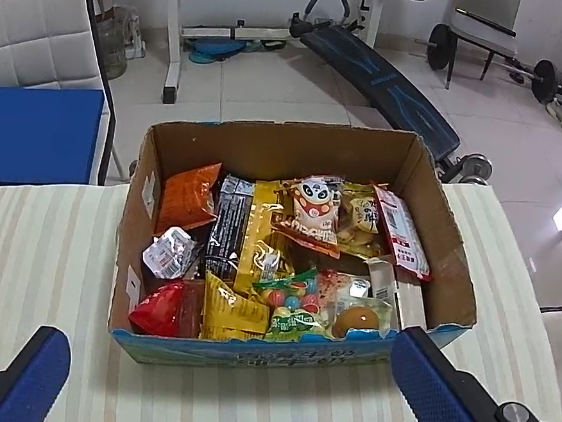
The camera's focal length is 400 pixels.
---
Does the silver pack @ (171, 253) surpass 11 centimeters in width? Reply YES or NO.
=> NO
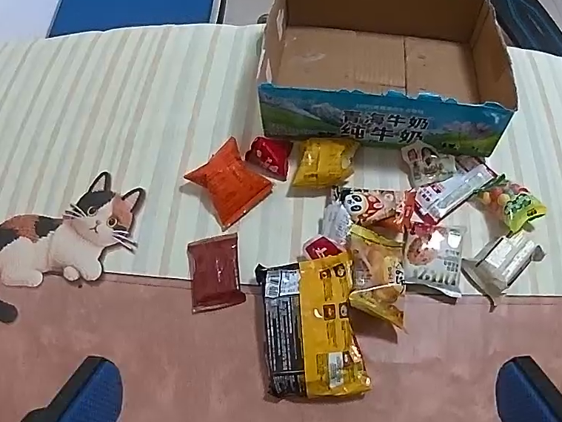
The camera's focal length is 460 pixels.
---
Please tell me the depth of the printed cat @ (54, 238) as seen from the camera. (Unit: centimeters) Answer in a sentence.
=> Measured from the camera, the printed cat @ (54, 238) is 56.6 centimeters away.
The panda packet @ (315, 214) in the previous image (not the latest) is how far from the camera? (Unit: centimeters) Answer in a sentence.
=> The camera sees the panda packet @ (315, 214) in the previous image (not the latest) at a depth of 40.9 centimeters.
